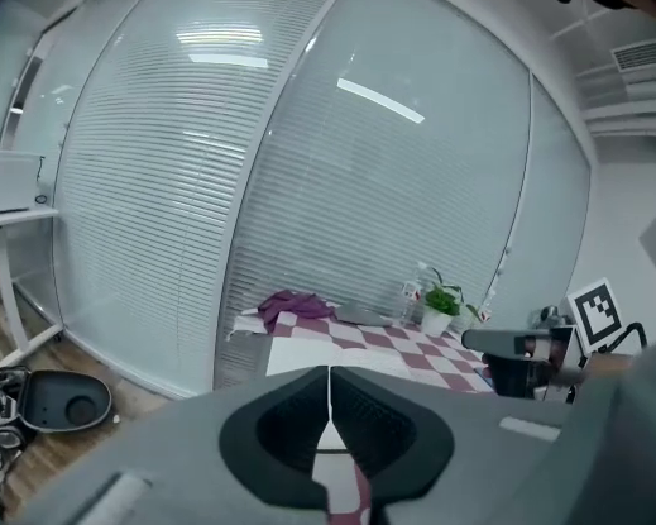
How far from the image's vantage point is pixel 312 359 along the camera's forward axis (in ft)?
1.063

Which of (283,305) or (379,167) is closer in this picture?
(283,305)

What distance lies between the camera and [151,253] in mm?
552

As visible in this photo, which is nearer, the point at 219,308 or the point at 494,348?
the point at 494,348

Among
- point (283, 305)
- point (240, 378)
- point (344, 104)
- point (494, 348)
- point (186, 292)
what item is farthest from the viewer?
point (240, 378)

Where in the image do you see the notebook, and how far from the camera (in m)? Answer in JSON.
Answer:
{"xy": [301, 356], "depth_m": 0.325}

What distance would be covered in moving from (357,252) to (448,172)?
18.47 inches

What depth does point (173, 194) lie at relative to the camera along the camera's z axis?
1.721 feet

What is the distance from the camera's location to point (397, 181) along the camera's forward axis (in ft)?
2.015

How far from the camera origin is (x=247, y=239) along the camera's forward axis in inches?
23.75

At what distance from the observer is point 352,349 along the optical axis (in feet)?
1.233

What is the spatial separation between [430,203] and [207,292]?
86.6 cm

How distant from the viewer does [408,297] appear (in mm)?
582

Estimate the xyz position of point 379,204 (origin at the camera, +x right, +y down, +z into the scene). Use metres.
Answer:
(0.175, -0.199, 0.626)

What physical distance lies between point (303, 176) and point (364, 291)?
1.468ft

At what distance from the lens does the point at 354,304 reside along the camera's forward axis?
0.677 meters

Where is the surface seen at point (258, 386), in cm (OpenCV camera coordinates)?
(-3.1, 5.5, 7.2)

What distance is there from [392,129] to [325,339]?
69.4cm
